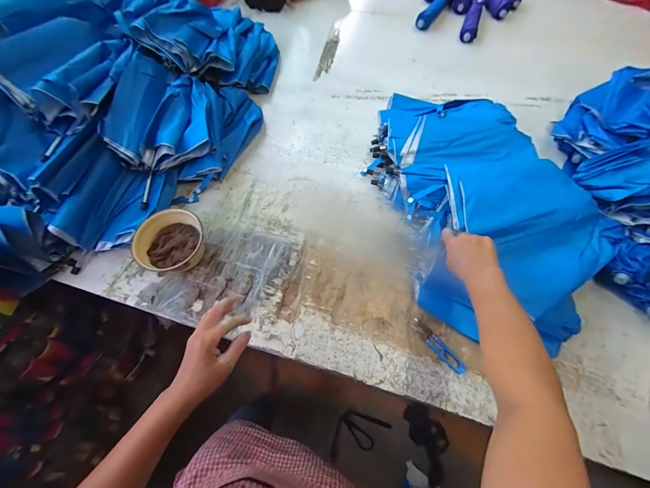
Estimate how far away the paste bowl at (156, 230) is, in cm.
63.2
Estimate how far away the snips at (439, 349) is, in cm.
54.8
